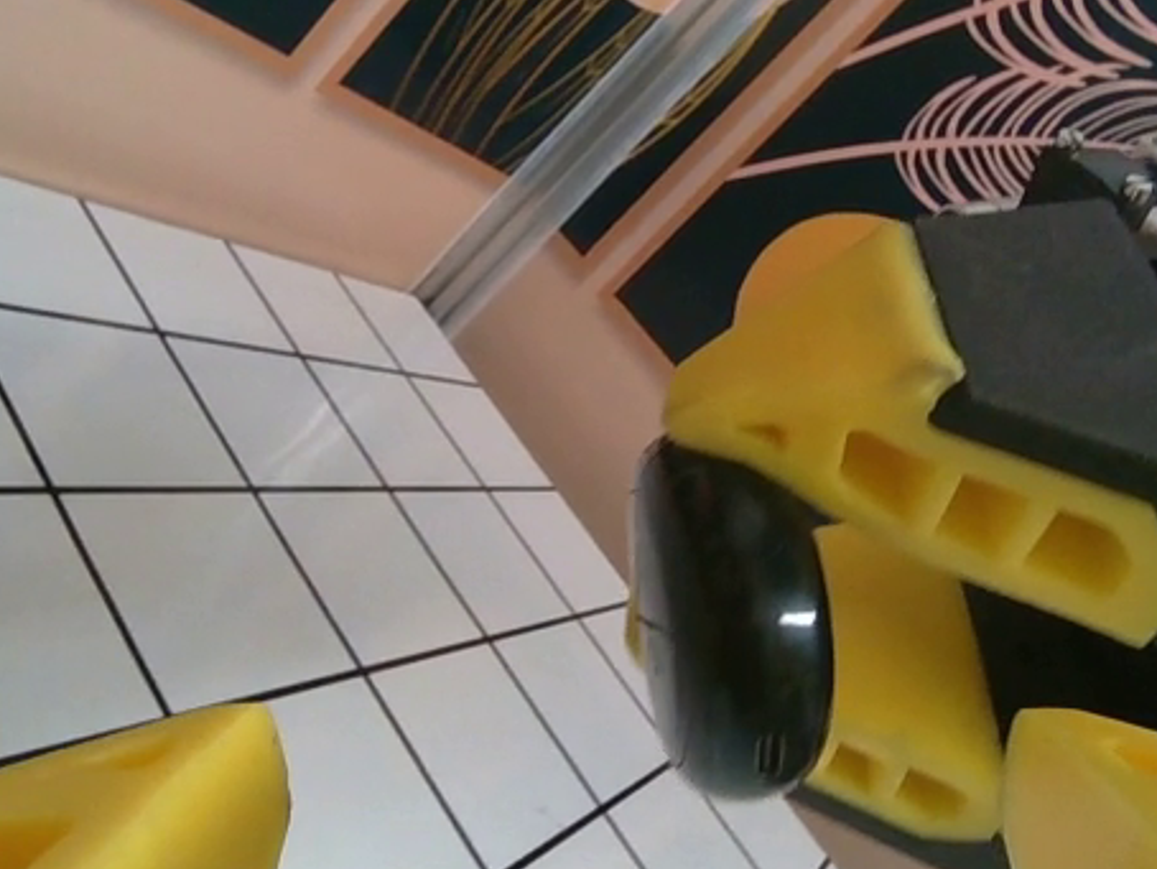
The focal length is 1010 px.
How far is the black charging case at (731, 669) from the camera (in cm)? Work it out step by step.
Real size ≈ 3.9 cm
Edge pixels: (731, 462), (731, 798)
Size in the image = 798 - 462 = 336 px
Depth = focal length * real size / size in the image = 1010 * 3.9 / 336 = 11.7 cm
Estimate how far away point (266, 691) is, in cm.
37.6
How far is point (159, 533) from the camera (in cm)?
39.4
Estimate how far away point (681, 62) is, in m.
0.784
